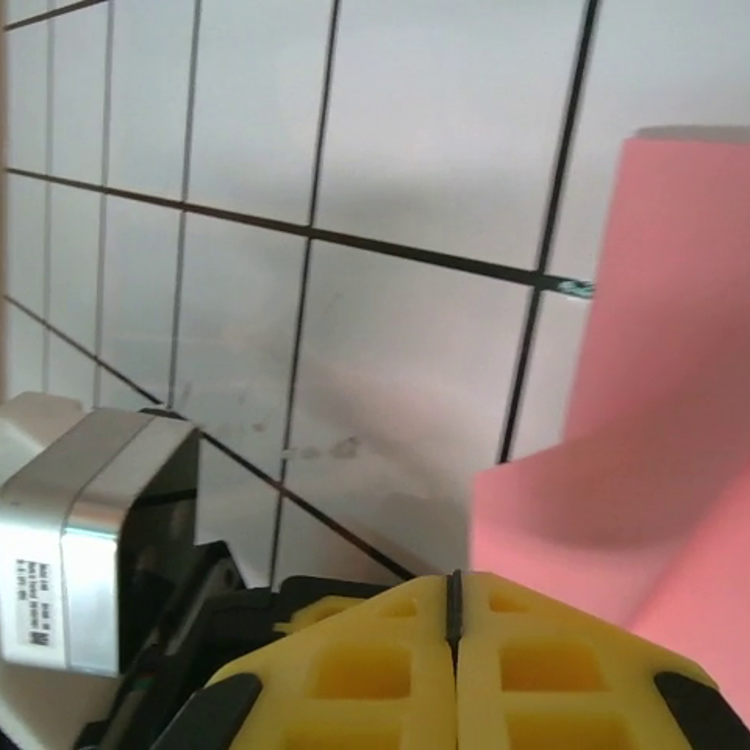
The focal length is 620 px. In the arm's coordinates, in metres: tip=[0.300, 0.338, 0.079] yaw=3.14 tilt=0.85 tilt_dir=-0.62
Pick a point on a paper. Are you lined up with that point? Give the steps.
Paper: at (735, 503)
Going straight down, the gripper lands at: (649, 524)
Gap right in the image ~ 0.018 m
Gap up in the image ~ 0.007 m
Image right, in the arm's axes = (cos(yaw), sin(yaw)) = (cos(3.14), sin(3.14)) = (-1.000, 0.002)
Image up, in the arm's axes = (-sin(yaw), cos(yaw)) = (-0.002, -1.000)
Move = gap right * image right + gap up * image up = 0.018 * (-1.000, 0.002) + 0.007 * (-0.002, -1.000) = (-0.018, -0.007) m
Goal = tip + move = (0.300, 0.338) + (-0.018, -0.007) = (0.282, 0.331) m
Length of the move = sqrt((-0.018)**2 + (-0.007)**2) = 0.019 m
Lined up (within 0.02 m)? 0.019 < 0.02, so yes
